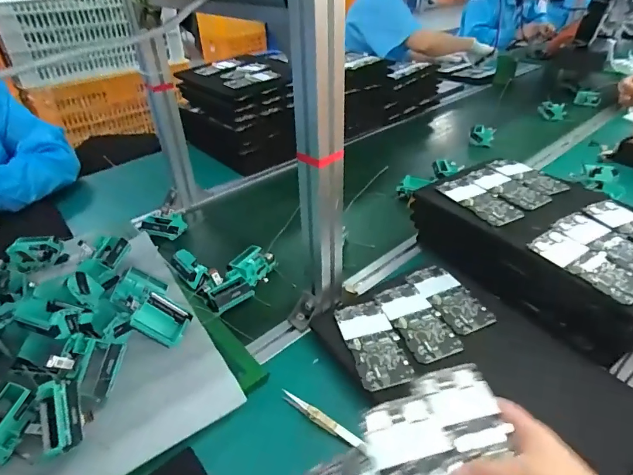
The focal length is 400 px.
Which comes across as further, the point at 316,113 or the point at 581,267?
the point at 581,267

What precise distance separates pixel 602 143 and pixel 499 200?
2.076 feet

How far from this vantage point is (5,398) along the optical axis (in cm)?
42.0

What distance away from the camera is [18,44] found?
3.537 feet

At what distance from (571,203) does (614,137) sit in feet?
1.99

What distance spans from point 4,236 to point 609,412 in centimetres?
97.7

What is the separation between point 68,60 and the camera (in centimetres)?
122.7

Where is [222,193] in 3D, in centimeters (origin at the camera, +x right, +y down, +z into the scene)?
(-20.7, -9.6, 88.0)

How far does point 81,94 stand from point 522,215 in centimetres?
136.1

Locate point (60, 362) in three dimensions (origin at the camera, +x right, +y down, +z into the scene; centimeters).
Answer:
(-29.0, 14.2, 45.3)

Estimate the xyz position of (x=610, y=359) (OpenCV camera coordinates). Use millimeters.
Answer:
(388, 161, 528)

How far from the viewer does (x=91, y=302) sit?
0.52 metres

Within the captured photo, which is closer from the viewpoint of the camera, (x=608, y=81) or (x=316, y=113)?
(x=316, y=113)

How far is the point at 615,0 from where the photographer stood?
1.57m

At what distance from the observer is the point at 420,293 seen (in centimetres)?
57.9

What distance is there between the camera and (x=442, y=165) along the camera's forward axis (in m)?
0.90

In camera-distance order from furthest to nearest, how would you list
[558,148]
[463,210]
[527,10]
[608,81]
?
[527,10] > [608,81] > [558,148] > [463,210]

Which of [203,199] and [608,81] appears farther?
[608,81]

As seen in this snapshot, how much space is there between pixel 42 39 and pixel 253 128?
0.74m

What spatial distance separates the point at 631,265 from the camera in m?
0.50

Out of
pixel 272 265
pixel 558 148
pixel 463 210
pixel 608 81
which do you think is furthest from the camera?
pixel 608 81

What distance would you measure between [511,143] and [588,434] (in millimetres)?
907

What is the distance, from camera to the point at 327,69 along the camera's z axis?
388 millimetres
